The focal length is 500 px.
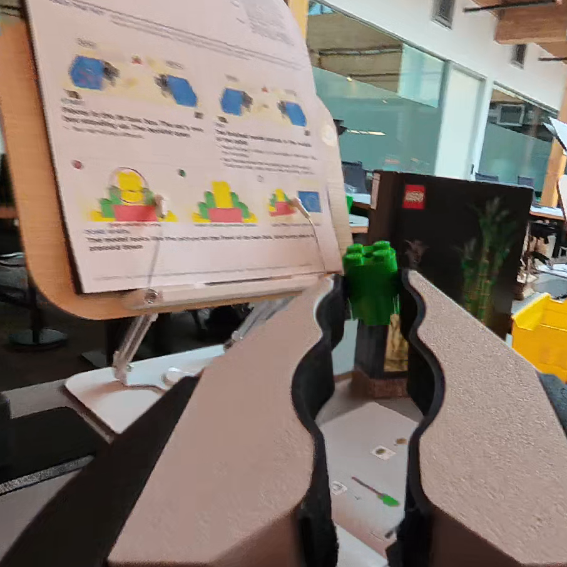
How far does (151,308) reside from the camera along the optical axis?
45.9 centimetres

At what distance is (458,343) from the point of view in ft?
0.318

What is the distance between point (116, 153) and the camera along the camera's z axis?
0.463 meters

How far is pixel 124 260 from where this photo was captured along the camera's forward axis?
0.447 meters

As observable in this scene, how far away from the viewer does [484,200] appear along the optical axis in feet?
1.844

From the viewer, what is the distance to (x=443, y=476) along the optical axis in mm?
70

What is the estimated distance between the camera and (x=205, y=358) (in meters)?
0.655

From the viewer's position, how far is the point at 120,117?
0.467 metres
